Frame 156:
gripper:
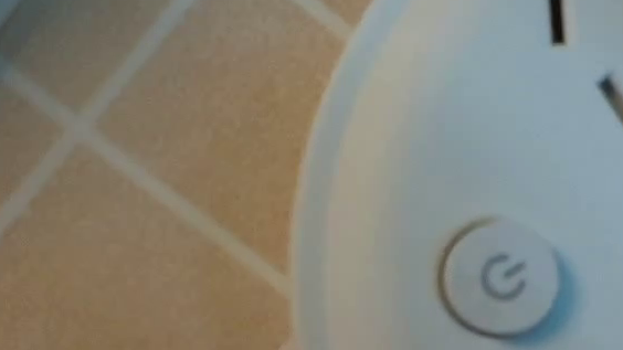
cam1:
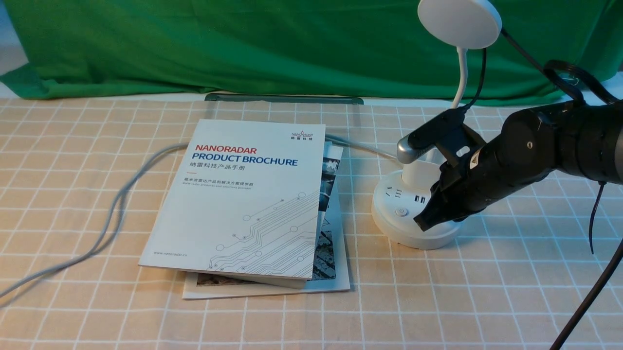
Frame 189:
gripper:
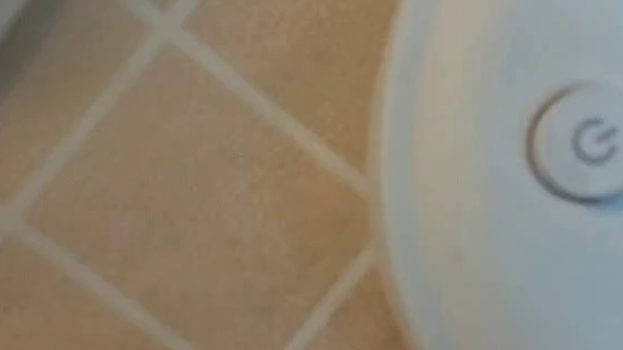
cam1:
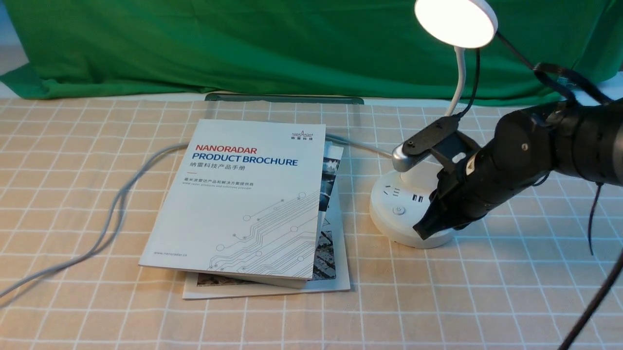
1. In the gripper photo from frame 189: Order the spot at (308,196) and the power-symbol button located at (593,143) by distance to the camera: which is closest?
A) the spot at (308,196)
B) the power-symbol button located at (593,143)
B
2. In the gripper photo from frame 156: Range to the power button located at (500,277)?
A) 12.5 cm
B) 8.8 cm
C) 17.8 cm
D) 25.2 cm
A
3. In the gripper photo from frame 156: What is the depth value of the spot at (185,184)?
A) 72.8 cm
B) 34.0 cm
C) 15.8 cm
C
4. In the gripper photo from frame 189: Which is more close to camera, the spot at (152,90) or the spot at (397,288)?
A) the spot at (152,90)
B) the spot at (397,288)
B
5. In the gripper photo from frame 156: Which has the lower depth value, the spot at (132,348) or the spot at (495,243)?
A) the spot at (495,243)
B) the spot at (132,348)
A
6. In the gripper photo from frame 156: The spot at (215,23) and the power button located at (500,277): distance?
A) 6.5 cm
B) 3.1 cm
A
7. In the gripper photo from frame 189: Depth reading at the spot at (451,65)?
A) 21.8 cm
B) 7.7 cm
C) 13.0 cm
C
